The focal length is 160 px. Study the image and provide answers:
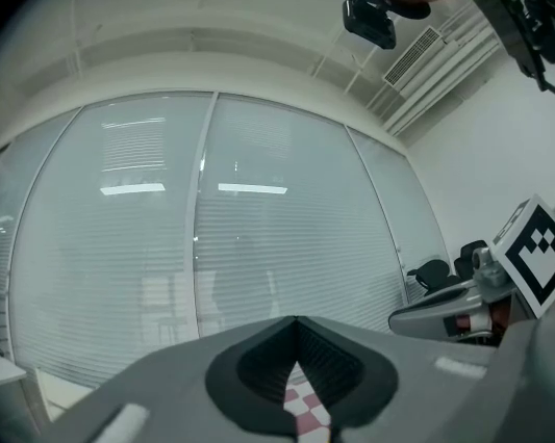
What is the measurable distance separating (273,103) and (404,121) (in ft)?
5.671

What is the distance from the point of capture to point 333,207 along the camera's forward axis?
74.2 cm

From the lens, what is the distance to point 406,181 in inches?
47.69

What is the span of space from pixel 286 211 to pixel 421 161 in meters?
2.092

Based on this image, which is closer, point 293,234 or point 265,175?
point 293,234

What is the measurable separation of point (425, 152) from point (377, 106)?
92.9cm

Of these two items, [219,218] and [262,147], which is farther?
[262,147]

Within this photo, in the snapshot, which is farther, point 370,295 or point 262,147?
point 262,147

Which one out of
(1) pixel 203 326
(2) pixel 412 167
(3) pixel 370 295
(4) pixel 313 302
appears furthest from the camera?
(2) pixel 412 167

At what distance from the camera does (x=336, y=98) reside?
1.493 m

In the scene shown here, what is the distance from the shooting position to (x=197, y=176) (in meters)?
0.600

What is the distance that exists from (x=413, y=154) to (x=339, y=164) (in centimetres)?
165.9

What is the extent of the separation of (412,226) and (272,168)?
1.094m

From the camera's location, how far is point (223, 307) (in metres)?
0.440

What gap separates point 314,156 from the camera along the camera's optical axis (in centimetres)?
86.9

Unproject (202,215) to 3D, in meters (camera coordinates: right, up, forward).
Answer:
(-0.270, 0.024, 0.547)

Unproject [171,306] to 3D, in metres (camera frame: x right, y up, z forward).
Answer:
(-0.329, -0.247, 0.393)

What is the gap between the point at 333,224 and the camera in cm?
69.9

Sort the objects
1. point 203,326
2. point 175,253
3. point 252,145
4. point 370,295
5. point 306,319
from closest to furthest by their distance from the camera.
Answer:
point 306,319 < point 203,326 < point 175,253 < point 370,295 < point 252,145

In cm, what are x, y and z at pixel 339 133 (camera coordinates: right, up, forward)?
(47.4, 70.4, 110.6)

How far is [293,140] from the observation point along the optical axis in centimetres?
87.3

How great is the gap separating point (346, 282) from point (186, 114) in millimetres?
1176

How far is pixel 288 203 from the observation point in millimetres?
674
